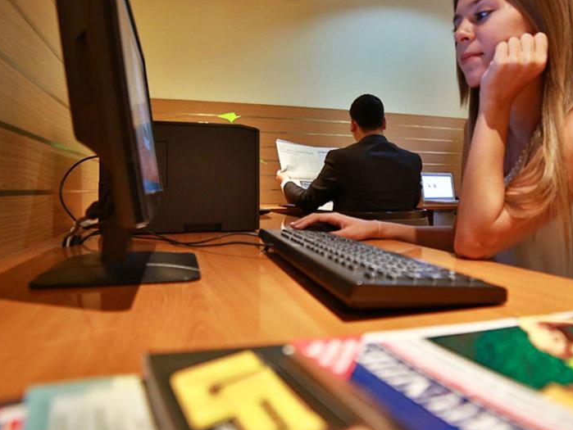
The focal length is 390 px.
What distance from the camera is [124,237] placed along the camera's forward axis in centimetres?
54

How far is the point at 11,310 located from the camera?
409 mm

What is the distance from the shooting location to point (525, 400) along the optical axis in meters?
0.24

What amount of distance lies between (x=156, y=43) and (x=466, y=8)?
224 centimetres

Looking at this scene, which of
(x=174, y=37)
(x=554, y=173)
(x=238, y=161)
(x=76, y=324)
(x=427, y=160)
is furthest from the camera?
(x=427, y=160)

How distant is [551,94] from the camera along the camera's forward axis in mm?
887

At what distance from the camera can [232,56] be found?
279 centimetres

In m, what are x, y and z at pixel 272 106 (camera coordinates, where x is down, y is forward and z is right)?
(-0.82, 2.87, -0.11)

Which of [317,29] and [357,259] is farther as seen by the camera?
[317,29]

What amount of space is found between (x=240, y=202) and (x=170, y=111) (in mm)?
1729

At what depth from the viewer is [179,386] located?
23cm

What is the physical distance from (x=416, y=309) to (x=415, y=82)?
10.6 feet

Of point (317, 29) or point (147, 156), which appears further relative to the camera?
point (317, 29)

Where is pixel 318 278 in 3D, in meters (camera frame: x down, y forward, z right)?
(0.08, 0.50, 0.04)

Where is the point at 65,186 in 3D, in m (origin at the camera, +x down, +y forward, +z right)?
(-0.09, 1.17, -0.69)

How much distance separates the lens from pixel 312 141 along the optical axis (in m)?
2.97

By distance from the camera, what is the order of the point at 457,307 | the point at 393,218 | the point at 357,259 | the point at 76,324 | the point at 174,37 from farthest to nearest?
the point at 174,37
the point at 393,218
the point at 357,259
the point at 457,307
the point at 76,324

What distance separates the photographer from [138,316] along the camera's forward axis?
0.40 meters

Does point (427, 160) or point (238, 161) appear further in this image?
point (427, 160)

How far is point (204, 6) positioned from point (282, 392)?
303 centimetres

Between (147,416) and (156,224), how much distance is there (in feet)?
3.26

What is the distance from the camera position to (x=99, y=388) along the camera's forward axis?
235mm

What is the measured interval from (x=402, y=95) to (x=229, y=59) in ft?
4.85
